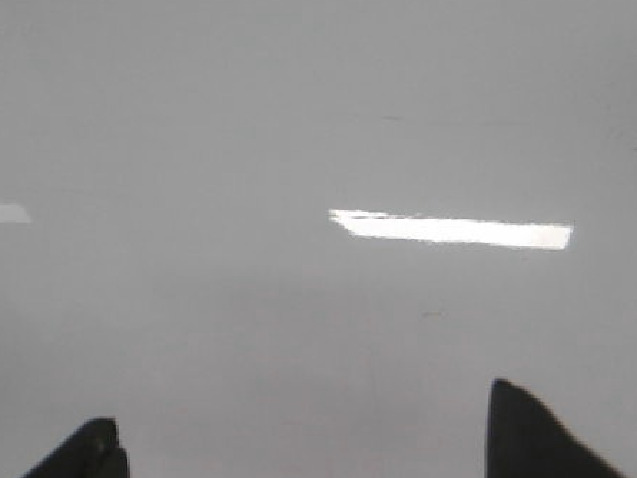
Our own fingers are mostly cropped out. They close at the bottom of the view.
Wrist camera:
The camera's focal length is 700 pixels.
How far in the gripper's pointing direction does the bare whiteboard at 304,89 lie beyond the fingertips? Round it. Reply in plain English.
Measured along the approach axis, the fingertips are short of the bare whiteboard at 304,89 by 11 in.
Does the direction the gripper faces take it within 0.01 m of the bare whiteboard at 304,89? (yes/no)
No.
